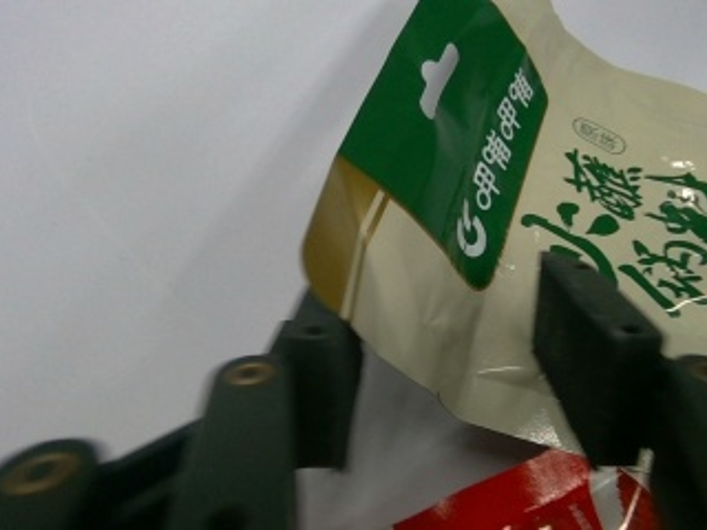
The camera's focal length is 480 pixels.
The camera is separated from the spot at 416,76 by eleven centimetres.
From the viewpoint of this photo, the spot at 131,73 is sixteen centimetres away.
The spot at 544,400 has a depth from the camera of ten centimetres.
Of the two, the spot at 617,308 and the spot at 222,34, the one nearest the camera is the spot at 617,308.
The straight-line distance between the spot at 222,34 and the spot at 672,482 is seventeen centimetres.
